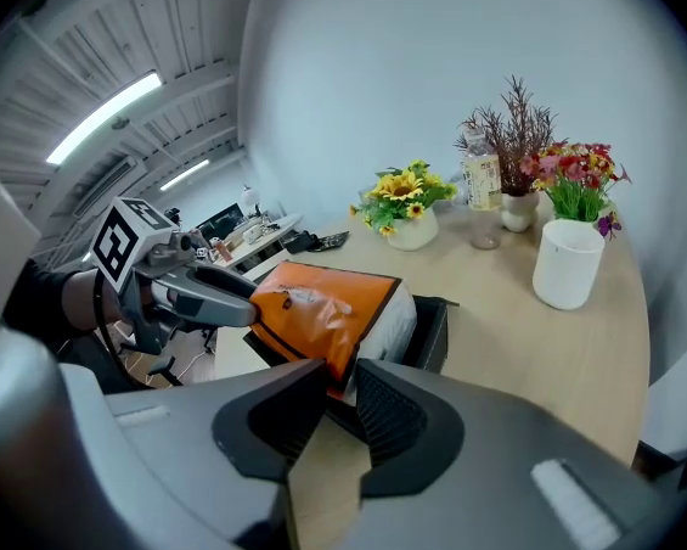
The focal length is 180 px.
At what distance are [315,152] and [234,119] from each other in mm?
3223

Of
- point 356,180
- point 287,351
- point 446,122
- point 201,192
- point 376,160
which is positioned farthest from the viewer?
point 201,192

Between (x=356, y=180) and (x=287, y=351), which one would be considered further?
(x=356, y=180)

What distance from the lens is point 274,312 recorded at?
0.491 feet

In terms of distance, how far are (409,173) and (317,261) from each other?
349mm

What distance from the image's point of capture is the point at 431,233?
39.4cm

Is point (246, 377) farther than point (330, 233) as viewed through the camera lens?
No

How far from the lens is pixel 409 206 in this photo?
0.32 m

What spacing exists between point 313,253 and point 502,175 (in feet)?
1.81

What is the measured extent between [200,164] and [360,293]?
5.04 meters

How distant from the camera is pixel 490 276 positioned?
0.25 meters

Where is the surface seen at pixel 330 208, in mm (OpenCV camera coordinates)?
(-137, -674, 1790)

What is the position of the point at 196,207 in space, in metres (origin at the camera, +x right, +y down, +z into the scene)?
(-3.693, -1.677, 3.707)

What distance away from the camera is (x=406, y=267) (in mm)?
364

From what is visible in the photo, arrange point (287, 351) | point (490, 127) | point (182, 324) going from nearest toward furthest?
point (287, 351) < point (182, 324) < point (490, 127)

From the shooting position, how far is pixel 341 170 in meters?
1.28

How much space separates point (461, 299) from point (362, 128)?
107.2 cm

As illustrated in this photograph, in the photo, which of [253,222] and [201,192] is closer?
[253,222]

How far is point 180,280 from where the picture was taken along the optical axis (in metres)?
0.14

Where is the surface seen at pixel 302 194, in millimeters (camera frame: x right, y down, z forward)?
(-516, -1007, 2134)

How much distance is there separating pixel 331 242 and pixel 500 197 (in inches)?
19.34

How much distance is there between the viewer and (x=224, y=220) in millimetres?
4039

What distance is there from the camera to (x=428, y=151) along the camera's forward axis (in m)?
0.67
